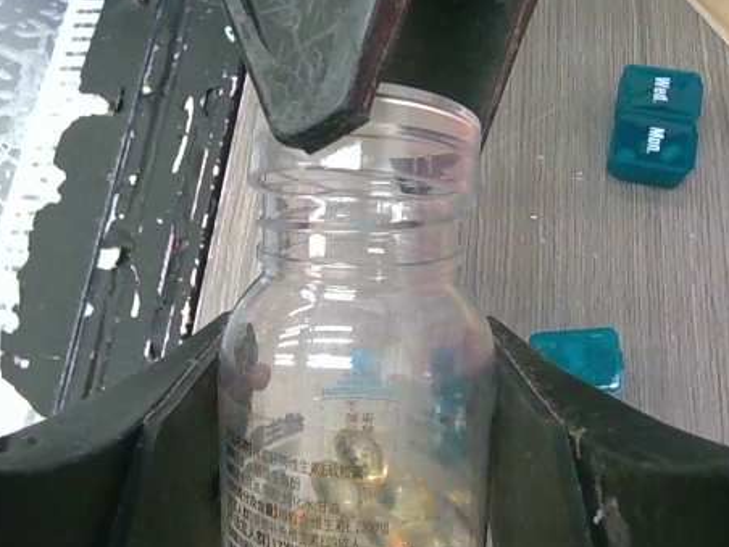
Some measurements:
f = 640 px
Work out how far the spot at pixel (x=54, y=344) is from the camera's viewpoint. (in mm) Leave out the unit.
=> 340
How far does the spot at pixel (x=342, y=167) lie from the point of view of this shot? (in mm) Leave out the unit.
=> 93
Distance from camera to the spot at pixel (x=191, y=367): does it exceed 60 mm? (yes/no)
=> yes
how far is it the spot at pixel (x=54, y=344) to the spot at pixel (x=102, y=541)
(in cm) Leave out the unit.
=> 30.4
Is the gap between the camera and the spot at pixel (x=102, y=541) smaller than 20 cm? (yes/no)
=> yes
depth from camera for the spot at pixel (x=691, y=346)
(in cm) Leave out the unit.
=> 30.0
